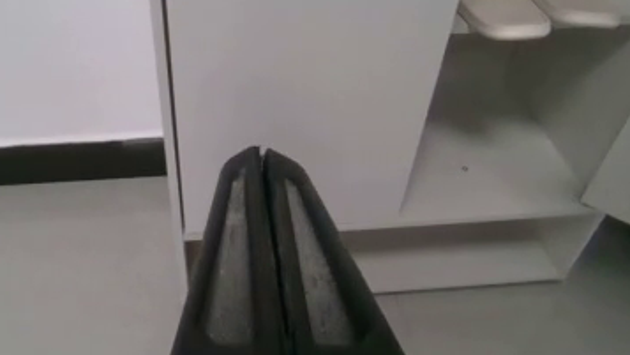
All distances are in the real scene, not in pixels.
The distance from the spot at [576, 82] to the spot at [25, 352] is 666mm.
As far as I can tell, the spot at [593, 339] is 710mm from the camera.
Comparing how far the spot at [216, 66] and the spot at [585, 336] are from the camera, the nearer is the spot at [216, 66].
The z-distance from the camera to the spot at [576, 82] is 670mm.
